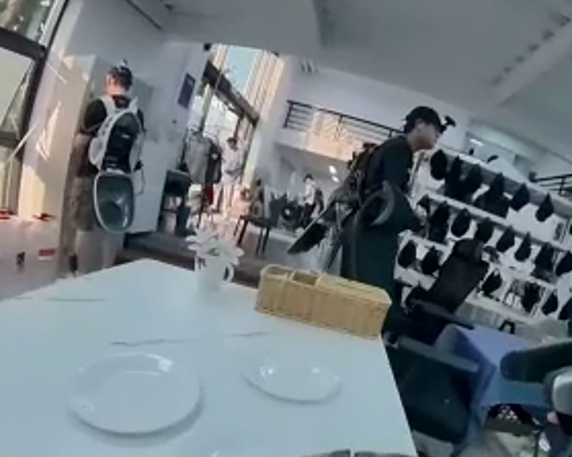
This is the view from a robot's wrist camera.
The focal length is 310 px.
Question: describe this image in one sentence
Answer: A tilted view of a bright indoor space with two plates, a basket and a small vase of flowers on a table, and people wearing gear on their backs standing behind it.

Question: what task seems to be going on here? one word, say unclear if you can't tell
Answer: Unclear

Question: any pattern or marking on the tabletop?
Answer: It has thin grey, marble-like veins.

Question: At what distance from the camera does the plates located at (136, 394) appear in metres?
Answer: About 0.34 m

